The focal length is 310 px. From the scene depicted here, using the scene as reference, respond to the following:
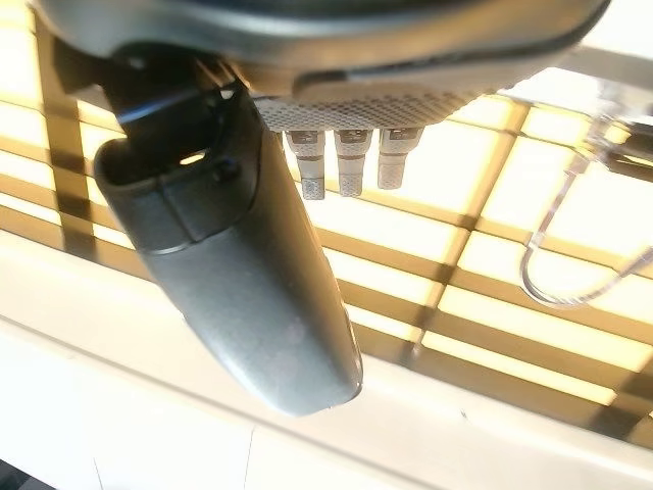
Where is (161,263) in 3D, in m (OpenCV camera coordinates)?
(-0.032, 0.002, 0.061)

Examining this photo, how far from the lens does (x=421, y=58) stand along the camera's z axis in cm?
5.2

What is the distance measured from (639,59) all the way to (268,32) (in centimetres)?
24.5

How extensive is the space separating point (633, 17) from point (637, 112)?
99mm

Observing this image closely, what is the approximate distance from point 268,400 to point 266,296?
0.03 m

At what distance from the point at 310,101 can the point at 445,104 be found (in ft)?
0.10

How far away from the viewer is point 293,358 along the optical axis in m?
0.07

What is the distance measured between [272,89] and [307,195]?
0.10 meters

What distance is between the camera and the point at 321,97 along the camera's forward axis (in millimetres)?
66

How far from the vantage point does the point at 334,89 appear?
0.202ft

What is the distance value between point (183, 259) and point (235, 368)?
0.095ft

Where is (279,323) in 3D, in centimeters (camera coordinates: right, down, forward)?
(-1.0, 1.5, 6.8)

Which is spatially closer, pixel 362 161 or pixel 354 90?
pixel 354 90

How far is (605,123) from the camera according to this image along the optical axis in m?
0.26

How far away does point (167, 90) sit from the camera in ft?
0.16

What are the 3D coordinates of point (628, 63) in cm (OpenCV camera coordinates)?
(18.1, -11.5, 18.0)

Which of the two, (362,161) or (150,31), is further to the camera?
(362,161)

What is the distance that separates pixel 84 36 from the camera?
0.05 meters

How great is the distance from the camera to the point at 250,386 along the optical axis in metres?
0.07

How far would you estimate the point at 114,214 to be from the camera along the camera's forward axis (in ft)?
0.19

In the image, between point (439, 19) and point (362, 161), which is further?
point (362, 161)
